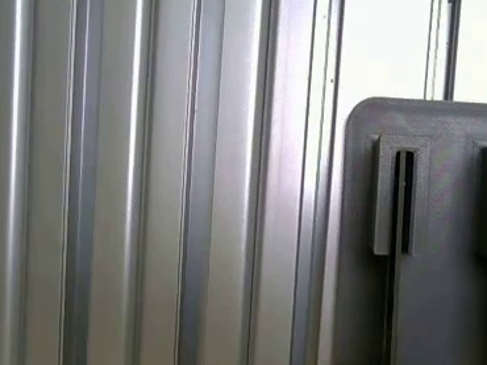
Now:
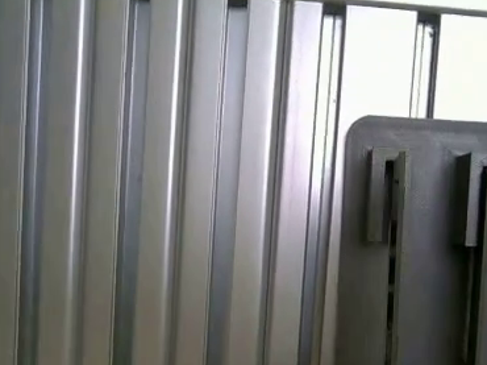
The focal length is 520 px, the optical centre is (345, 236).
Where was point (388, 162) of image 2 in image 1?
[399, 154]
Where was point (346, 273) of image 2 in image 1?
[346, 290]
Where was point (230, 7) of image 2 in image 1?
out of view
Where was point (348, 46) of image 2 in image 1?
[348, 13]
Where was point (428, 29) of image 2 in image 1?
out of view
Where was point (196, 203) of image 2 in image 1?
[163, 203]
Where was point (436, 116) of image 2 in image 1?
[457, 98]
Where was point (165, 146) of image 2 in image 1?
[124, 134]
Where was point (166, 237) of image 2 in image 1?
[125, 245]
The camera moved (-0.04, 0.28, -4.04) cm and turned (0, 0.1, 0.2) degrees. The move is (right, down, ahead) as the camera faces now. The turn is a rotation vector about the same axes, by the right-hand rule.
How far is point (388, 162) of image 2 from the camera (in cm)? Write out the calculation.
In image 1: (399, 154)
Lens distortion: small
Corrected for the turn = (399, 154) rotated by (0, -0.1, -0.2) degrees = (398, 154)
Shift in x = 398 - 388 = 10 px
Pixels from centre = 398 - 345 = 53 px
Depth = (focal length * move right - pixels from centre * move ahead) / shift = (520 * (-0.04) - 53 * (-4.04)) / 10 = (-20.8 - (-214.12)) / 10 = 193.32 / 10 = 19.3 cm
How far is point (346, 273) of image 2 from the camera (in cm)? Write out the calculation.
In image 1: (346, 290)
Lens distortion: small
Corrected for the turn = (346, 290) rotated by (0, -0.1, -0.2) degrees = (345, 290)
Shift in y = 290 - 273 = 17 px
Pixels from centre = 290 - 236 = 54 px
Depth = (focal length * move down - pixels from centre * move ahead) / shift = (520 * 0.28 - 54 * (-4.04)) / 17 = (145.6 - (-218.16)) / 17 = 363.76 / 17 = 21.4 cm
